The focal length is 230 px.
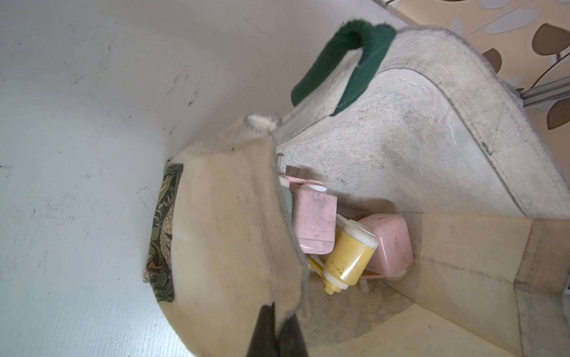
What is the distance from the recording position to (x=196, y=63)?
0.955ft

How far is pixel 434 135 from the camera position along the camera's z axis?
211 mm

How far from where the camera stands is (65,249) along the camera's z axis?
221mm

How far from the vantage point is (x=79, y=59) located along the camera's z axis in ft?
0.792

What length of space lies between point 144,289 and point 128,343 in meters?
0.052

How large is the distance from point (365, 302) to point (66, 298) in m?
0.340

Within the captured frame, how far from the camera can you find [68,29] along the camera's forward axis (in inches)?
9.46

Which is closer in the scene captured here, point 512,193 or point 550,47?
point 512,193

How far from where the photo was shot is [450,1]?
0.444 m

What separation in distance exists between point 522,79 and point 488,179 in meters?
0.603

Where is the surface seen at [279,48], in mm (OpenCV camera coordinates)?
(-9, -176, 342)

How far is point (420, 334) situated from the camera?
0.860 feet

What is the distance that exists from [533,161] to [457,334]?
0.185 m

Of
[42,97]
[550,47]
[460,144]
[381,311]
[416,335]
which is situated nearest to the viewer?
[460,144]

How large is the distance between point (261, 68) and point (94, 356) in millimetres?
365

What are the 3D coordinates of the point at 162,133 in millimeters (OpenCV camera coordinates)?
(-144, -49, 267)

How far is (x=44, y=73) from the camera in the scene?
228mm

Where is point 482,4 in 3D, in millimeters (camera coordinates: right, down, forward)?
(358, -295, 443)

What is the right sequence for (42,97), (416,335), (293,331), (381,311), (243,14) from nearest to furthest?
(293,331), (42,97), (416,335), (381,311), (243,14)

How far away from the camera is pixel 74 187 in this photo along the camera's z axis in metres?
0.229

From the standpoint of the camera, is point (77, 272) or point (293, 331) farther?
point (77, 272)

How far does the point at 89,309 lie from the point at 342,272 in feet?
0.883

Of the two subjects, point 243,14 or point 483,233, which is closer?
point 483,233
